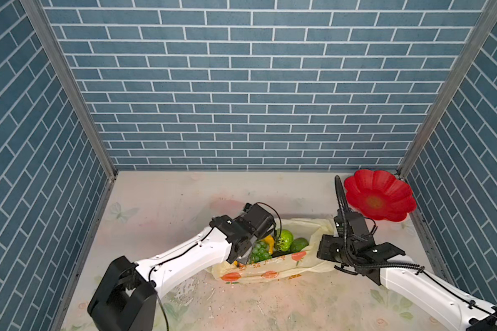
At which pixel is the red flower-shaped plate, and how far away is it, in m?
(381, 195), 1.169 m
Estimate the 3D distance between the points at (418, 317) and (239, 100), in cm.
85.3
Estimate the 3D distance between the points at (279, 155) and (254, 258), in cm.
47.0
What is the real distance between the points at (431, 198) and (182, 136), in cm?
93.3
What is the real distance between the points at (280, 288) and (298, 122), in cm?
57.6
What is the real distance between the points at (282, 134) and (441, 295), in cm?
77.0
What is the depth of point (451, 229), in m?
0.996
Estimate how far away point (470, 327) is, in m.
0.435
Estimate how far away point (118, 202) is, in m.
1.139
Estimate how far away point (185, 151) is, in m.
1.201
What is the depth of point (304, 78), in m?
0.966
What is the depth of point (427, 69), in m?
0.953
